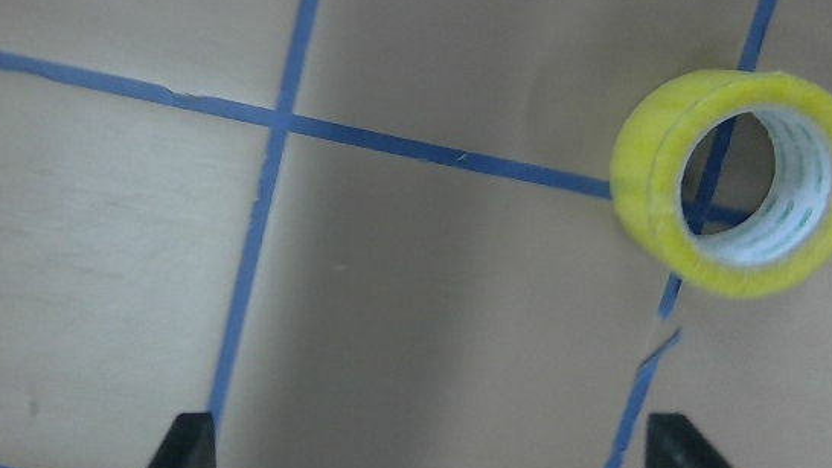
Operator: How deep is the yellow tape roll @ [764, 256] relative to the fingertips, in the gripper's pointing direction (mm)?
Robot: 186 millimeters
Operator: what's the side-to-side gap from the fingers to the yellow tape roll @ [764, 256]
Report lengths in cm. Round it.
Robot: right 18 centimeters
